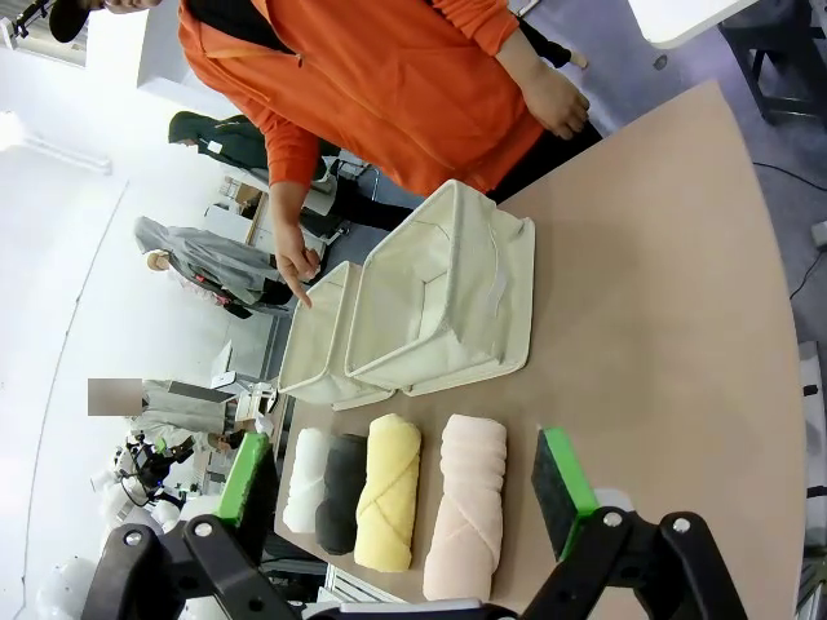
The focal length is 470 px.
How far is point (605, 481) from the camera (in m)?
0.400
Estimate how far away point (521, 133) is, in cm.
68.4
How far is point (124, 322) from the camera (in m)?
4.297
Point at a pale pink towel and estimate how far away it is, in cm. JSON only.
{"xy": [463, 556], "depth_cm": 44.9}
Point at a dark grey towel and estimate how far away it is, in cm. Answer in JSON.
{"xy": [345, 470], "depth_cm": 74.3}
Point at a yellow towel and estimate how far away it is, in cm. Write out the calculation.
Pixel: (385, 510)
Edges: (364, 490), (415, 495)
Apparent size = sqrt((415 - 364)**2 + (495 - 490)**2) = 51 px
Actual size ~ 7.2 cm
Distance = focal length * actual size / apparent size = 470 * 7.2 / 51 = 66.4 cm
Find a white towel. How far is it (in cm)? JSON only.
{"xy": [312, 444], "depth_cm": 90.0}
